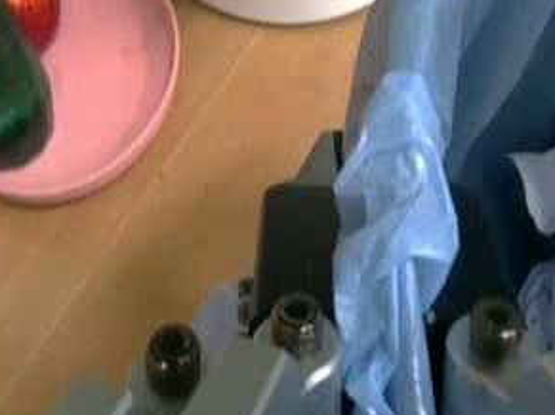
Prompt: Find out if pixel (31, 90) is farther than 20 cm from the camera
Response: yes

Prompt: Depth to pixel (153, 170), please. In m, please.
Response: It's roughly 0.538 m from the lens.

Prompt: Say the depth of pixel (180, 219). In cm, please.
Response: Somewhere near 52.2 cm.

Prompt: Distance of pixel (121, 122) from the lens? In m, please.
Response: 0.544 m or so.

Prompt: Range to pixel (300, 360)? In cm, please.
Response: I'd say 9.3 cm.

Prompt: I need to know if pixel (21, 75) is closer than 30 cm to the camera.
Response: no

